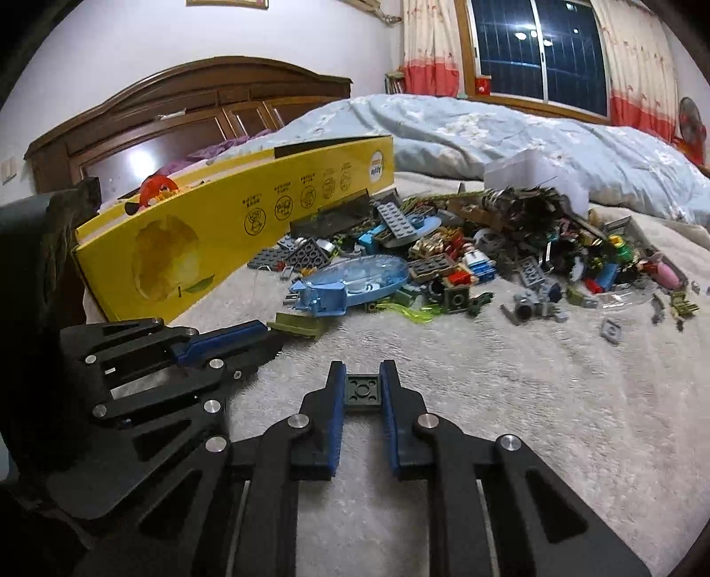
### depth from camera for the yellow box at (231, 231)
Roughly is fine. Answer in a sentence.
The yellow box at (231, 231) sits about 22 cm away.

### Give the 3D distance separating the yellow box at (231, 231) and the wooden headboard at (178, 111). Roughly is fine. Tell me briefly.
Straight line: 119 cm.

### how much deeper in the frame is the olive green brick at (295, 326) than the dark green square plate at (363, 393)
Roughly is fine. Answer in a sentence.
My estimate is 4 cm.

